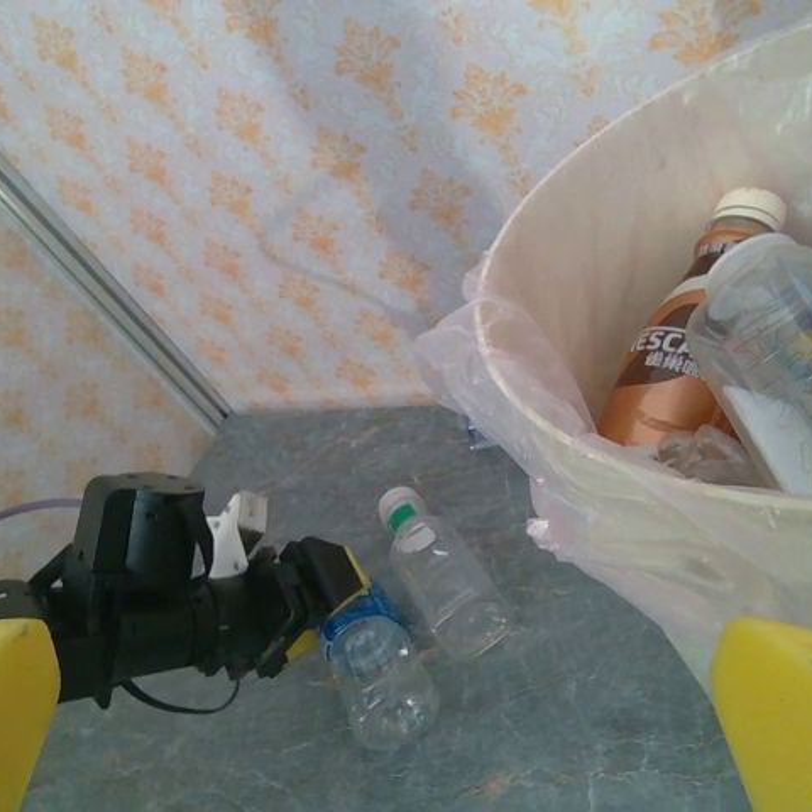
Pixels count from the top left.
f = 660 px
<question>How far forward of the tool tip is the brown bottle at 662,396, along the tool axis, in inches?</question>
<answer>Approx. 7.4 in</answer>
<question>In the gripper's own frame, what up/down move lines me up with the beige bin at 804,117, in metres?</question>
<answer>Up: 0.058 m</answer>
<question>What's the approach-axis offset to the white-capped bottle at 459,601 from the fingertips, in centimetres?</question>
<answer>Approx. 29.3 cm</answer>
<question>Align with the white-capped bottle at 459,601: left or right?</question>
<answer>Right</answer>
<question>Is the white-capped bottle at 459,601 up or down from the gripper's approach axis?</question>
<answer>Down</answer>
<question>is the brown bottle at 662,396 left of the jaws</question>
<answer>Nope</answer>
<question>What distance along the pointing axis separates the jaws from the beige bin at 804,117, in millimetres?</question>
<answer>Approx. 265 mm</answer>
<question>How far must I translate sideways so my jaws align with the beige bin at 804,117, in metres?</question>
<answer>Right: 0.198 m</answer>
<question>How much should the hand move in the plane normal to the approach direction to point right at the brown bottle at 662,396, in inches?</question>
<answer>Right: 4.8 in, down: 2.0 in</answer>
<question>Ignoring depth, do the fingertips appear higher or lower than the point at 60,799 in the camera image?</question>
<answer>Higher</answer>
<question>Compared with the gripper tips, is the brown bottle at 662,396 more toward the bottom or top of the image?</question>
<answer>Top</answer>
